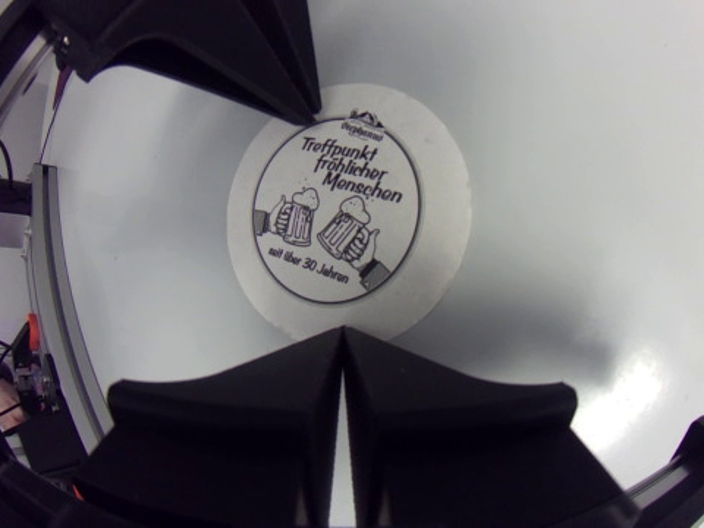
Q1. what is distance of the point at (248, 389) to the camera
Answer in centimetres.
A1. Approximately 6.3 cm

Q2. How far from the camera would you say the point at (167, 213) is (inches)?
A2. Approximately 6.6 in

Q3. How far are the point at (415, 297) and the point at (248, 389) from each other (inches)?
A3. Approximately 2.5 in

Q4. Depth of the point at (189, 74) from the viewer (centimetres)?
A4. Approximately 8.3 cm

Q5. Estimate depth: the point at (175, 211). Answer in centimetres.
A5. Approximately 16.4 cm

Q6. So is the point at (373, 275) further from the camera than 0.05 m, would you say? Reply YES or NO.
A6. YES

